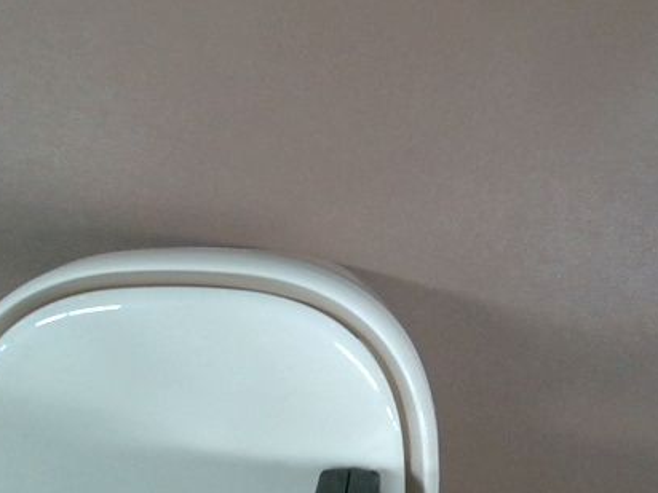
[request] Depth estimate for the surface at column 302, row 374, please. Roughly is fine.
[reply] 16cm
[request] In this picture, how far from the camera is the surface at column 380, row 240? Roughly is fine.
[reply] 28cm
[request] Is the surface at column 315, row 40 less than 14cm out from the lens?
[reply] No
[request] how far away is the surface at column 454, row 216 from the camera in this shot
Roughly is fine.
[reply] 28cm
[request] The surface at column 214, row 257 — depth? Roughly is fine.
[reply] 17cm
